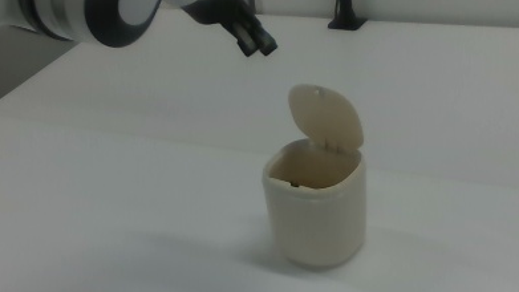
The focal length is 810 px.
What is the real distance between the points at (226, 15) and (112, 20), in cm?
18.7
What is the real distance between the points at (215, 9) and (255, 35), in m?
0.07
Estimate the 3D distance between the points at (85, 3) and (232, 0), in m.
0.21
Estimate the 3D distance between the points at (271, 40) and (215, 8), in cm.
13.8
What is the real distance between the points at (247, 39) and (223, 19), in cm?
3.8
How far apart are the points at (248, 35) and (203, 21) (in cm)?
5.5
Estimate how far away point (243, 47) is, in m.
0.93
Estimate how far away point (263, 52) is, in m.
1.01
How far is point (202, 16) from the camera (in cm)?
90.5
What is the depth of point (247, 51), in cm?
93.2
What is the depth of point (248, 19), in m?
0.95
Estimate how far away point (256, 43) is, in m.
0.93
